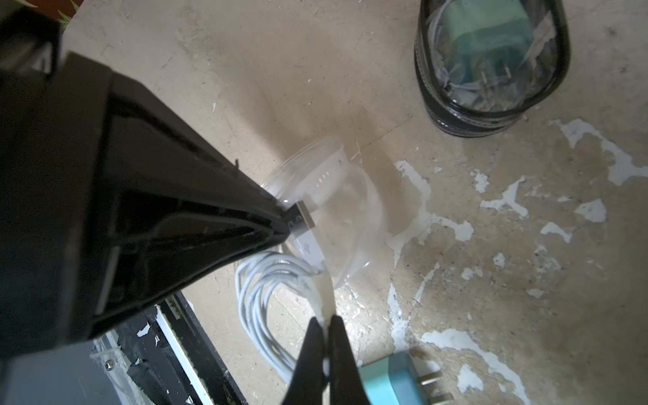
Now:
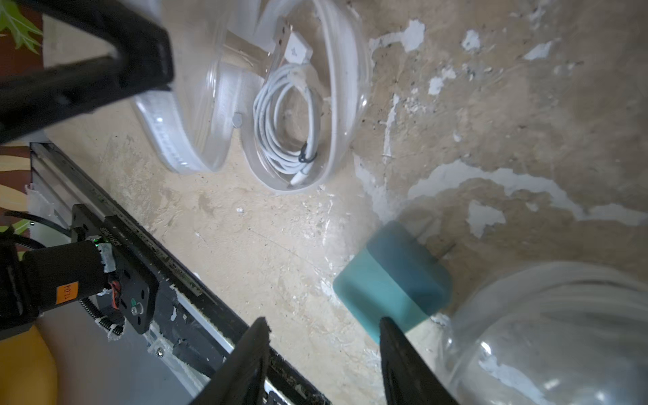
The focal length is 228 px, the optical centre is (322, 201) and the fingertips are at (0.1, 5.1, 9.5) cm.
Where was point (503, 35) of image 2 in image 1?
[519, 270]
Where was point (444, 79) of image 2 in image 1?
[474, 273]
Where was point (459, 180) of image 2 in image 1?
[461, 346]
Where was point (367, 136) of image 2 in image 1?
[406, 278]
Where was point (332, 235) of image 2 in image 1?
[349, 337]
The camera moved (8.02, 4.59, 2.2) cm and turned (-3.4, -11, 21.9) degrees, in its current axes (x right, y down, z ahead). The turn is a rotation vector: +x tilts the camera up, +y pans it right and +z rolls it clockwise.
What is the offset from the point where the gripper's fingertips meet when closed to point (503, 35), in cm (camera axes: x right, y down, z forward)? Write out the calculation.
In image 1: (519, 270)
Lens distortion: small, but non-square pixels can throw off triangulation
Estimated depth ≈ 10.0 cm
Right of the camera ≈ 8.0 cm
Down from the camera ≈ -6.8 cm
From the fingertips = (right, down, depth) - fingertips = (8.0, -6.8, 10.0) - (0.1, 5.1, 9.5) = (7.9, -11.9, 0.5) cm
Would the fingertips close on that exact spot? no
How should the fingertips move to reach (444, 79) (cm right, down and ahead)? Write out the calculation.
In image 1: (474, 273)
Lens distortion: small
With the camera's turn undone = (474, 273) rotated by (3.4, 11, -21.9) degrees = (562, 189)
Disparity in x = 562 - 444 = 118 px
Pixels from centre = 562 - 322 = 240 px
Depth = (focal length × move right - pixels from centre × move ahead) / disparity = (228 × 8.02 - 240 × 2.2) / 118 = (1828.56 - 528) / 118 = 1300.56 / 118 = 11.0 cm
Right of the camera ≈ 5.9 cm
Down from the camera ≈ -5.5 cm
From the fingertips = (right, down, depth) - fingertips = (5.9, -5.5, 11.0) - (0.1, 5.1, 9.5) = (5.8, -10.6, 1.5) cm
Would the fingertips close on that exact spot? no
